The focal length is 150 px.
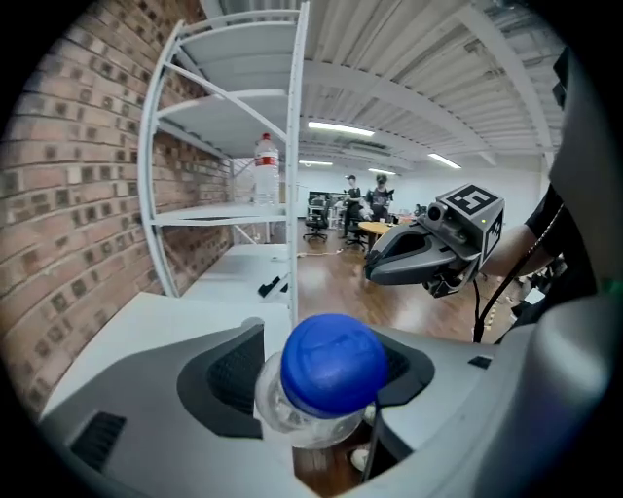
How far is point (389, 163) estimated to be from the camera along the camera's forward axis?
14.530 feet

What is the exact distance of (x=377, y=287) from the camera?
6.150 ft

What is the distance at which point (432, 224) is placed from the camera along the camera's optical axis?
16.5 centimetres

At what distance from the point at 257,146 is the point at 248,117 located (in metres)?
0.136

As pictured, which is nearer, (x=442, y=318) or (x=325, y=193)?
(x=442, y=318)

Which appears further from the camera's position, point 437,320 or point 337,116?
point 337,116

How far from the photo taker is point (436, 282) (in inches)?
5.98

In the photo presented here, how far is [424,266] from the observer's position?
0.138 metres

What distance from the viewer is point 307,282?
1.947 meters

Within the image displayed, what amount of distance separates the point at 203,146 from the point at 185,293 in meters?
0.906

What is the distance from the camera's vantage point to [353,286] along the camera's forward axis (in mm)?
1888

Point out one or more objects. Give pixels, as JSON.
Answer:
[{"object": "bottle", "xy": [326, 384]}]

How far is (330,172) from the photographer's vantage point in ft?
16.242

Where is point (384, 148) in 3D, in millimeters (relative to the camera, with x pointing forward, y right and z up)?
(3897, 2330, 3179)

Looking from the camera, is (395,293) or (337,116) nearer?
(395,293)

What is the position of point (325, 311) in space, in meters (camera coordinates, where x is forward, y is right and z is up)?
(1.441, 0.141, -0.660)

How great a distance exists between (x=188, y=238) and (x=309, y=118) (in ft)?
11.834

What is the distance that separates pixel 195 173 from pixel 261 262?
765mm
